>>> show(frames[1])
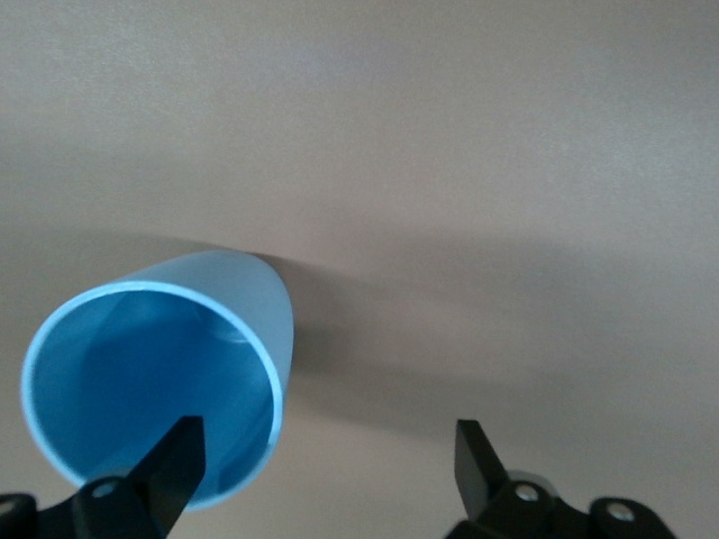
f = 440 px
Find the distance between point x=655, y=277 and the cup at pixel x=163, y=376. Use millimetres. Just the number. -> 250
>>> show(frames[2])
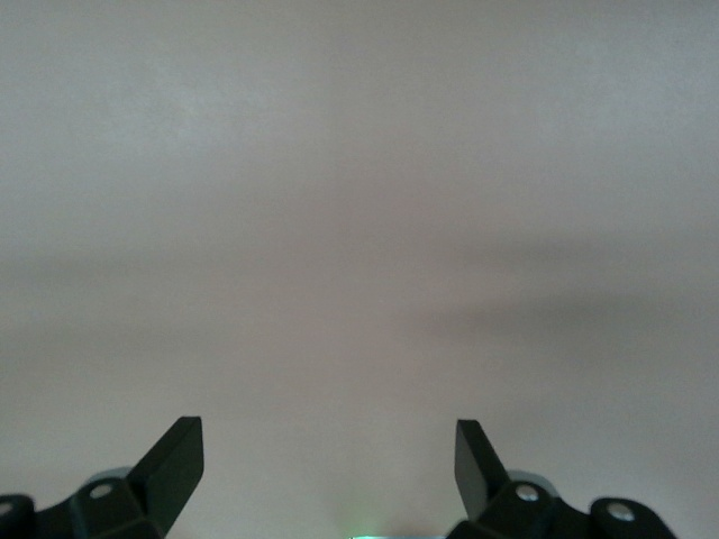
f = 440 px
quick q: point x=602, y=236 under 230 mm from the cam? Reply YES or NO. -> NO
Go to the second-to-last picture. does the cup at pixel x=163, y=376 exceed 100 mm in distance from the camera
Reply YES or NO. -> YES
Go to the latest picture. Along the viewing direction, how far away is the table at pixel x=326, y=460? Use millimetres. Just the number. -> 606
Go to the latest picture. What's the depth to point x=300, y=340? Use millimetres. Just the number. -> 561
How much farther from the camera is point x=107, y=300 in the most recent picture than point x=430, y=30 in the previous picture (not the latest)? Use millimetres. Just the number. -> 355
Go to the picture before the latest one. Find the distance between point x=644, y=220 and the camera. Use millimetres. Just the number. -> 222
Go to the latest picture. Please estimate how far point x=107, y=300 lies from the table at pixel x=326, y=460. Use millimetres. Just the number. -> 362
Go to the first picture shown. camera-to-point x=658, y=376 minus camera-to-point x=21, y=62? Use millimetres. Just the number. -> 47
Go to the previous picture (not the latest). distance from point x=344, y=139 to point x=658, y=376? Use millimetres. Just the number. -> 217
